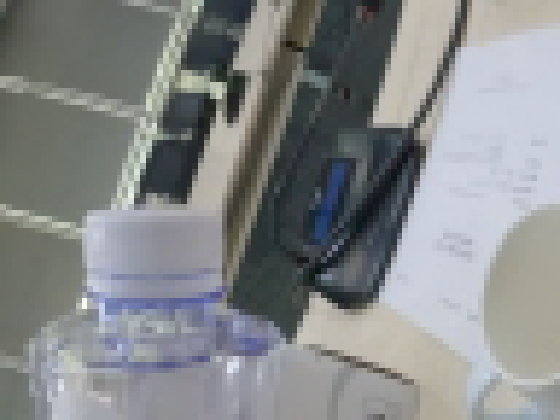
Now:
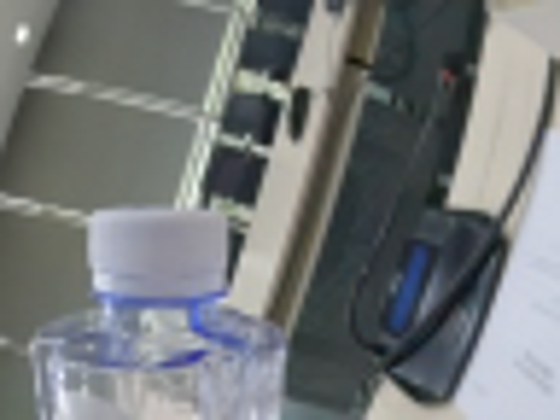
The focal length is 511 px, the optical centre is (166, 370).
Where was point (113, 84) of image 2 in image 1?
[60, 84]
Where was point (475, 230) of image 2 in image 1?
[390, 140]
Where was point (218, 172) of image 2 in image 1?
[156, 168]
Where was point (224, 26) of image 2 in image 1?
[168, 26]
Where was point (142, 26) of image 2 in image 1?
[88, 26]
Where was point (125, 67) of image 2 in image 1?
[69, 66]
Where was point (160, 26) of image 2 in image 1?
[106, 26]
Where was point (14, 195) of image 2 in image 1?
out of view
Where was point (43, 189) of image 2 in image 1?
out of view
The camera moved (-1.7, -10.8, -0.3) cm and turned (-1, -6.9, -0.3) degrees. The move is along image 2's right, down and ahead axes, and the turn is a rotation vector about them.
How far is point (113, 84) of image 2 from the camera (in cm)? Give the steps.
Same point in image 1: (60, 84)
Lens distortion: too large to triangulate
Depth ≈ 464.8 cm
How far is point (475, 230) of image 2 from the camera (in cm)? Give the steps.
Same point in image 1: (390, 140)
Lens distortion: too large to triangulate
Depth ≈ 42.7 cm
